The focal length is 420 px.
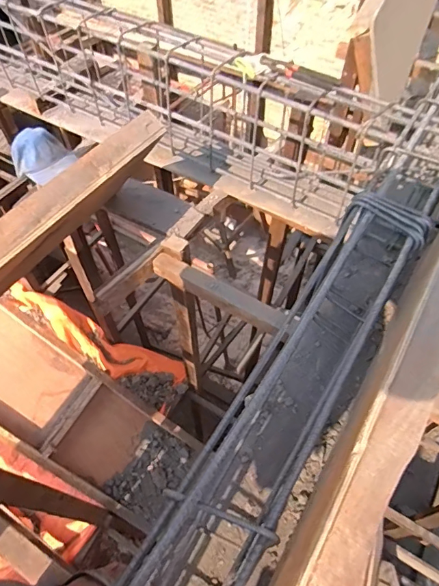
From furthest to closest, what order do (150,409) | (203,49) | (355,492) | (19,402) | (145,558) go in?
(150,409) → (19,402) → (203,49) → (355,492) → (145,558)

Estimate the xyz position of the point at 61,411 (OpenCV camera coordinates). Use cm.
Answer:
(-62.1, 46.5, 165.3)

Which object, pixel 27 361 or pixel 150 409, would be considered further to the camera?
pixel 150 409

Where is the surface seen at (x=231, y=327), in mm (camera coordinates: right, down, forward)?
(67, 194, 2354)

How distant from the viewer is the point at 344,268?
1.168m

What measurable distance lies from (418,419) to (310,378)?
44.8cm

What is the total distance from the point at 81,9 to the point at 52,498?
4.623ft

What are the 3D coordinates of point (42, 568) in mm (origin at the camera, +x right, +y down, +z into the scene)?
(-339, 526, 802)

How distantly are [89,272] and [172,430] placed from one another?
79.4cm

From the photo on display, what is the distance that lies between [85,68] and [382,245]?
1295mm

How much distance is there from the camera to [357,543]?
1.574 feet

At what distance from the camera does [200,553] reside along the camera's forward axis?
799mm

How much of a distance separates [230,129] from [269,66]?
256 mm

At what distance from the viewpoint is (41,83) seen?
63.11 inches

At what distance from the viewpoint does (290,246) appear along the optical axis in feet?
9.207

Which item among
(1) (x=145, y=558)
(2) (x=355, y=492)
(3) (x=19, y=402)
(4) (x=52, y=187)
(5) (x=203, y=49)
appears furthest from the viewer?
(3) (x=19, y=402)

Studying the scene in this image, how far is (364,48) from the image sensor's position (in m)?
1.243

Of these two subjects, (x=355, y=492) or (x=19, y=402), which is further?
(x=19, y=402)

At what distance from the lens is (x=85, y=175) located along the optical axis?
90.1cm

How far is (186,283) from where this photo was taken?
120.4cm

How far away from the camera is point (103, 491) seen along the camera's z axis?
1645mm

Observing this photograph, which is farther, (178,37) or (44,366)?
(44,366)

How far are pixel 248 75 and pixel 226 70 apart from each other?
0.229 ft
